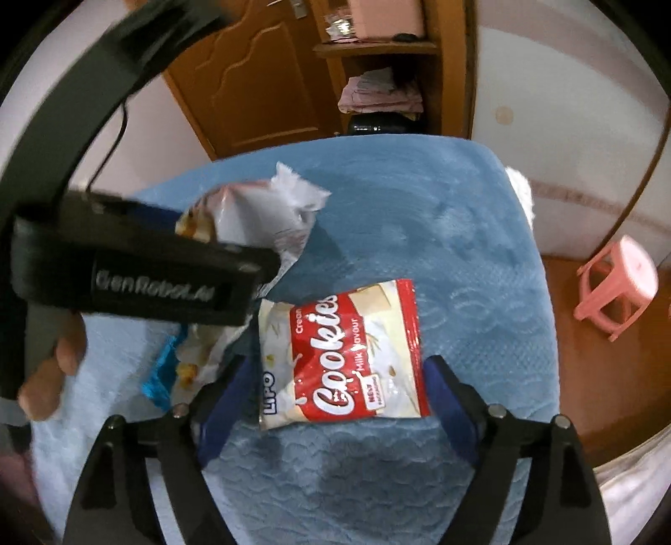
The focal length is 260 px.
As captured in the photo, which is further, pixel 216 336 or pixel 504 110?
pixel 504 110

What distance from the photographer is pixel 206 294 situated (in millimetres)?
80

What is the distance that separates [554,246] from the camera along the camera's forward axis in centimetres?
73.1

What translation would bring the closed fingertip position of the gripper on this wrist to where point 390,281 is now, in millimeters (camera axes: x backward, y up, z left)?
(0, 40, -26)

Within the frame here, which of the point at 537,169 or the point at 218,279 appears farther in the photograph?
the point at 537,169

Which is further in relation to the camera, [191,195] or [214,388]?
[191,195]

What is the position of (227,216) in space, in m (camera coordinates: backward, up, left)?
(-0.113, 0.035, 0.052)

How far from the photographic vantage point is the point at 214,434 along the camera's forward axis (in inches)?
2.75

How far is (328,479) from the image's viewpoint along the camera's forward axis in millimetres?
96

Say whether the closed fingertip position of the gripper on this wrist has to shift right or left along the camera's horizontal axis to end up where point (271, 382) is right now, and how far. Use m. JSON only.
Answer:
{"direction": "left", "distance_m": 0.031}

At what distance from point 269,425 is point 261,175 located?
0.202m

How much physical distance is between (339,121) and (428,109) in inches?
25.93

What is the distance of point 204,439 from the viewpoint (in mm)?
63

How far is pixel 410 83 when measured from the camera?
665 mm

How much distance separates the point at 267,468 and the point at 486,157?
272 millimetres

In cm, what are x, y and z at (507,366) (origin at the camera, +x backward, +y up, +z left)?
(-10.3, -3.9, -8.5)

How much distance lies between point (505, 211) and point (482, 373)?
0.370 ft

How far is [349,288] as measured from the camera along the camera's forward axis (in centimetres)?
14.1

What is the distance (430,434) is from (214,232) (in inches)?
5.48

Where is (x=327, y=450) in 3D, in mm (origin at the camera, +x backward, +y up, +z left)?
(-104, -76, 4)

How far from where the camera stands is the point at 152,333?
0.158 metres

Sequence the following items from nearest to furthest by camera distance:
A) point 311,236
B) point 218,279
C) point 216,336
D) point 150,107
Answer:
point 218,279
point 216,336
point 311,236
point 150,107

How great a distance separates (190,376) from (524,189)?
0.287m

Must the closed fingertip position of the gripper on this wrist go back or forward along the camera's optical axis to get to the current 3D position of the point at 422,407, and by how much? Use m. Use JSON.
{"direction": "back", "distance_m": 0.028}

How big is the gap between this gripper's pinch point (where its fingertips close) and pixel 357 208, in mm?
98

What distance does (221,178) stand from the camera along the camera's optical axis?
0.753ft

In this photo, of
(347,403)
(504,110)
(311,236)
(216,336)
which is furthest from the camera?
(504,110)
